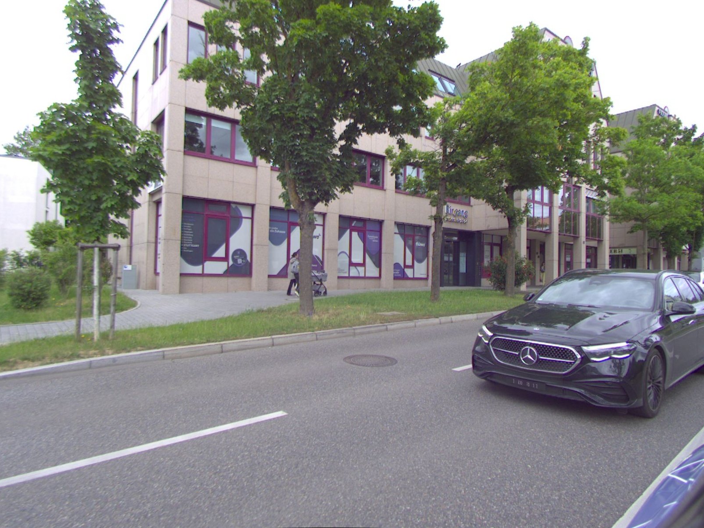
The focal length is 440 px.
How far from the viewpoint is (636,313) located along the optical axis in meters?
5.21

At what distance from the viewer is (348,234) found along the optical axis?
71.7ft

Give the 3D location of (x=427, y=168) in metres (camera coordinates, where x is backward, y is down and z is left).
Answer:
(-16.96, -3.56, -2.92)

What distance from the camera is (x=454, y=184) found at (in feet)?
56.6

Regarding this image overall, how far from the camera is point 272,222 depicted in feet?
62.8

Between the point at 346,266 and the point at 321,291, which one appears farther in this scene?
the point at 346,266

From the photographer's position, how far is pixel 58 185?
7.17m

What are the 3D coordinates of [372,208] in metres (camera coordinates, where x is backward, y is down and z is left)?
(-22.47, -2.72, -1.03)

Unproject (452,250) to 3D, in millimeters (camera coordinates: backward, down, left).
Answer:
(-29002, -856, -6566)

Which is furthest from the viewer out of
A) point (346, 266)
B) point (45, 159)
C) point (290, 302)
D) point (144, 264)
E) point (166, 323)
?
point (346, 266)

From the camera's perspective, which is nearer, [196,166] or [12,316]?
[12,316]

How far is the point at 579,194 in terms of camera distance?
3005cm

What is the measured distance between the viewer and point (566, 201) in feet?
94.1

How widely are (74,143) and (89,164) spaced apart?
44cm

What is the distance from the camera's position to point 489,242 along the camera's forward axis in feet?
96.1

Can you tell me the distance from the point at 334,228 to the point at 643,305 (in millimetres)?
15667

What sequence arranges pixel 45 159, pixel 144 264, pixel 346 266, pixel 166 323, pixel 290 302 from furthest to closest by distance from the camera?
pixel 346 266, pixel 144 264, pixel 290 302, pixel 166 323, pixel 45 159

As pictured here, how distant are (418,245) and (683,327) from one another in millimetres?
19604

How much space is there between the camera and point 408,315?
11.0 metres

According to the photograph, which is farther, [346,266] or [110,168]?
[346,266]

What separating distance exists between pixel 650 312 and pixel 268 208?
1538 cm

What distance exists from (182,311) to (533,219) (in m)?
21.4

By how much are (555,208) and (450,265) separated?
7413 mm
